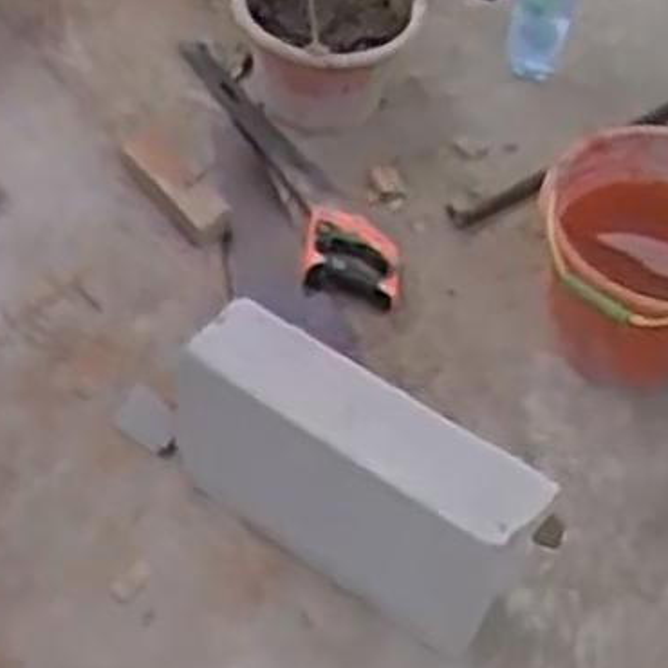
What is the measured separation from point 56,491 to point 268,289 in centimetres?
37.5

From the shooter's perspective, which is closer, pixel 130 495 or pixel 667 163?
pixel 130 495

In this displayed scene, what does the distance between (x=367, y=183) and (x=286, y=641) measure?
2.052ft

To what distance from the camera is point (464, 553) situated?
121.3 centimetres

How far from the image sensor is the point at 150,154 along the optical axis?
1695mm

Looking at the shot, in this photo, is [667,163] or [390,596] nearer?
[390,596]

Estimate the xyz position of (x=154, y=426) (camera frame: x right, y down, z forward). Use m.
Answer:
(-0.181, 0.094, 1.391)

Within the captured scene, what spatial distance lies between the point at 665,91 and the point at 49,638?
4.008 feet

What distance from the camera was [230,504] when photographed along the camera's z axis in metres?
1.359

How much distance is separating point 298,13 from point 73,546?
2.337 ft

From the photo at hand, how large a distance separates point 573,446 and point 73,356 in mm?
542

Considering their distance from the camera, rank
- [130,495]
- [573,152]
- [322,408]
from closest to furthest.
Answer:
1. [322,408]
2. [130,495]
3. [573,152]

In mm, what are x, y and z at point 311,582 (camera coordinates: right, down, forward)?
(-22, 234, 1310)

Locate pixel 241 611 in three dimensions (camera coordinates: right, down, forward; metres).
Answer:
(-0.088, 0.260, 1.299)

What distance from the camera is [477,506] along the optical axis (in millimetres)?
1196

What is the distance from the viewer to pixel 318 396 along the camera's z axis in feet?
4.111

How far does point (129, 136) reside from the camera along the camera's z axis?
173.6 centimetres

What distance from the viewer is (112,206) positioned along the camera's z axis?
1637 mm

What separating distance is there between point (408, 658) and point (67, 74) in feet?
3.058

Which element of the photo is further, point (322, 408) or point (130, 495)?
point (130, 495)

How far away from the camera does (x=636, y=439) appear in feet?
5.014

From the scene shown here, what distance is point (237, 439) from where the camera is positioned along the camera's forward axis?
51.67 inches

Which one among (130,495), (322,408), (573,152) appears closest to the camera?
(322,408)
